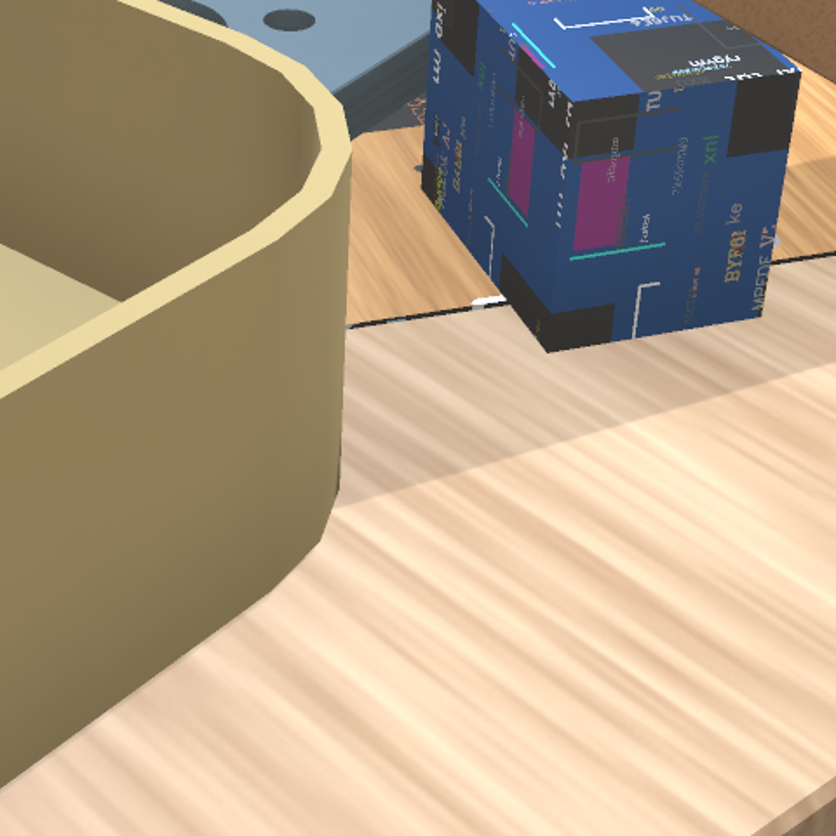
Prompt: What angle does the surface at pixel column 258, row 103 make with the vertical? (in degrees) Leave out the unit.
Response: 0

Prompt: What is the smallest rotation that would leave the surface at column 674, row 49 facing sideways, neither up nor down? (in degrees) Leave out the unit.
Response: 90

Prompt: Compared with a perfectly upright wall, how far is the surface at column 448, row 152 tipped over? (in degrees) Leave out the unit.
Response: 0

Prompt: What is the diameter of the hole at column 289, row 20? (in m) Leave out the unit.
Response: 0.013

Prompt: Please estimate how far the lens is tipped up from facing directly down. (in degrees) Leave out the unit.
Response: 55

